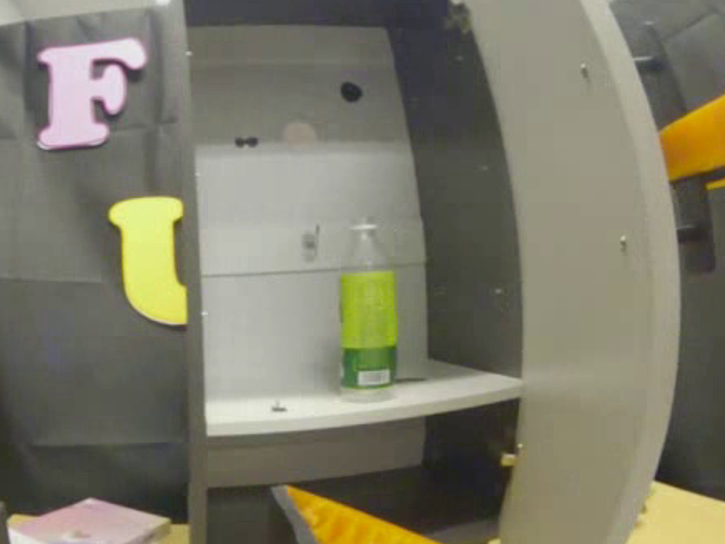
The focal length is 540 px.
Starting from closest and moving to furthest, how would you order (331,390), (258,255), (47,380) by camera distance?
1. (331,390)
2. (258,255)
3. (47,380)

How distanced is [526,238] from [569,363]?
17.1 centimetres

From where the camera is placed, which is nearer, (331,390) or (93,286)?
(331,390)

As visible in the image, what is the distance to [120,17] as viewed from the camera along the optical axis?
1.25 meters

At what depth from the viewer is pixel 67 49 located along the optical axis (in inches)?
46.31

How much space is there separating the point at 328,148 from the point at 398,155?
0.419ft

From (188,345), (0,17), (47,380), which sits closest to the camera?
(188,345)

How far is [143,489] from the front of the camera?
0.98 meters

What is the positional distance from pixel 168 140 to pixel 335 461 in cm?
91.8

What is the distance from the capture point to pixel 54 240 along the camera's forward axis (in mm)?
1030

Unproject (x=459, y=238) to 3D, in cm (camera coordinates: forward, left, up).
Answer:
(78.6, -14.8, 5.1)

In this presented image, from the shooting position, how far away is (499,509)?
624mm

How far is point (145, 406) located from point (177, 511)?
28.0 cm

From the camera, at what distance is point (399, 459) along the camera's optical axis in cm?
87.5

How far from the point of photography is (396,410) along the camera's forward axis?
583mm

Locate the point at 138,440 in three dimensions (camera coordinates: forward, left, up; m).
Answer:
(0.998, 0.435, -0.414)

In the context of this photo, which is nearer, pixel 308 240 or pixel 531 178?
pixel 531 178

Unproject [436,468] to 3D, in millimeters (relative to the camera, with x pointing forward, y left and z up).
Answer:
(829, -150, -356)

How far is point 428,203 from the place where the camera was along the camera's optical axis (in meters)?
0.88

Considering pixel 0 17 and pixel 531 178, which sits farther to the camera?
pixel 0 17

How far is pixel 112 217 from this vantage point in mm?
1085

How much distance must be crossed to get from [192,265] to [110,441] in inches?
28.53

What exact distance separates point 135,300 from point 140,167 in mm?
375
